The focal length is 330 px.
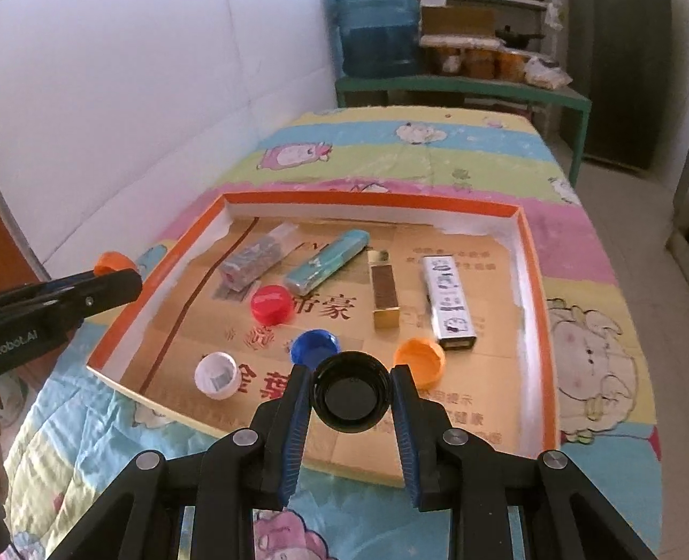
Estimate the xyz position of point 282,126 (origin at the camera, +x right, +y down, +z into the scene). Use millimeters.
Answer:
(-133, -328, 643)

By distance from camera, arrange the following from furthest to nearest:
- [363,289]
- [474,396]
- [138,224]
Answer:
[138,224] → [363,289] → [474,396]

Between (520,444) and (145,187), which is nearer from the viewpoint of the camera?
(520,444)

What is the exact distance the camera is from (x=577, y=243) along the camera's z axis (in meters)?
0.26

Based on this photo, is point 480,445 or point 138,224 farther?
point 138,224

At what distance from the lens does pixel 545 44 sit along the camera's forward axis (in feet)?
4.31

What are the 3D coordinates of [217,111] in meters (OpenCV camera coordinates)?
(-0.200, -0.266, 0.445)

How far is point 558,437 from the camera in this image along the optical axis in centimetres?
11.7

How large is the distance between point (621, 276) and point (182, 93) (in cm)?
132.8

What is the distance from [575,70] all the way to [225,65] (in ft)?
6.38

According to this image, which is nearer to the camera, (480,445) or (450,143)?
(480,445)

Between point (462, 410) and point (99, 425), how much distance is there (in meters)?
0.26

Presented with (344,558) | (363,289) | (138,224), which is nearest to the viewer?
(344,558)

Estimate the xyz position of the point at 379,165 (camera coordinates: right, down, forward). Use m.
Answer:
(0.044, -0.146, 0.402)

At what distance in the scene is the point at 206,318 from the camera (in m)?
0.24

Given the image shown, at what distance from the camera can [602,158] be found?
144.4 centimetres

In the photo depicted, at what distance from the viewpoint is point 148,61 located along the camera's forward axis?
29.0 cm

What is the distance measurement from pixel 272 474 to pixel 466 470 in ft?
0.14

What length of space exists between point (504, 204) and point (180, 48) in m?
0.45

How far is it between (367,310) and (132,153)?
32.8 centimetres

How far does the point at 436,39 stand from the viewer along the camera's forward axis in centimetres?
79.7

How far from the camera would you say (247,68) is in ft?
1.61

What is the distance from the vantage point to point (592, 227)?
27.5 centimetres
